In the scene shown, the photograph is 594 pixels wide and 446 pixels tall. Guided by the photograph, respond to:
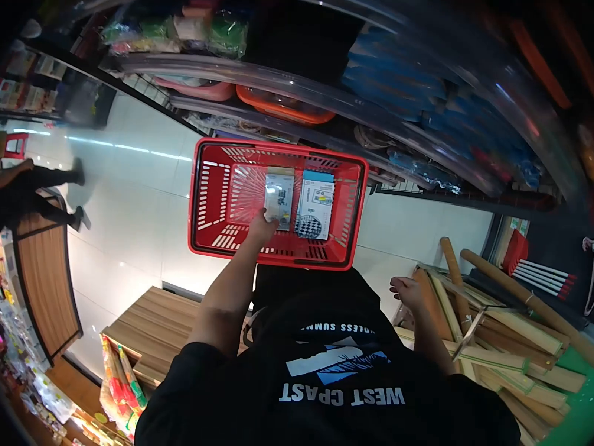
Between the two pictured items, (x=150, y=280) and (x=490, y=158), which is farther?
(x=150, y=280)

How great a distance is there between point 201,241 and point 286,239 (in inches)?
11.53

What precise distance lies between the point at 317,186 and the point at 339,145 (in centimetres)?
15.7

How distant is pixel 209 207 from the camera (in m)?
0.660

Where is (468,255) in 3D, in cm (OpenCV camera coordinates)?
(121.4, 22.6, 128.2)

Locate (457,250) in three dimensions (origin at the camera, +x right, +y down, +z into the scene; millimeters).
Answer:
(1199, 207, 1402)

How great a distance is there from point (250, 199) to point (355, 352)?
664 millimetres

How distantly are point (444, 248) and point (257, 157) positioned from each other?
1346 millimetres

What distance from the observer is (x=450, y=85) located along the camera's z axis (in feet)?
0.670

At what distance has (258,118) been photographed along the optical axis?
0.596 m

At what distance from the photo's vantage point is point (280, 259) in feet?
2.128

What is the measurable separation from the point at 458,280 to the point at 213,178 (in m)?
1.398

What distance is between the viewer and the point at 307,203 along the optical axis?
30.01 inches

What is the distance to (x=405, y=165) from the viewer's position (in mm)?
534

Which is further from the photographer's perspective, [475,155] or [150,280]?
[150,280]

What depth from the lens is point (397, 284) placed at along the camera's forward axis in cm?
60.5

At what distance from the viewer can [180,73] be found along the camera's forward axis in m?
0.329

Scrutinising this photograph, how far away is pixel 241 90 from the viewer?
0.455 m

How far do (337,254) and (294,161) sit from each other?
356 mm

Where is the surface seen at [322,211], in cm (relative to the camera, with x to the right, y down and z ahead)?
(8.5, -3.8, 76.8)
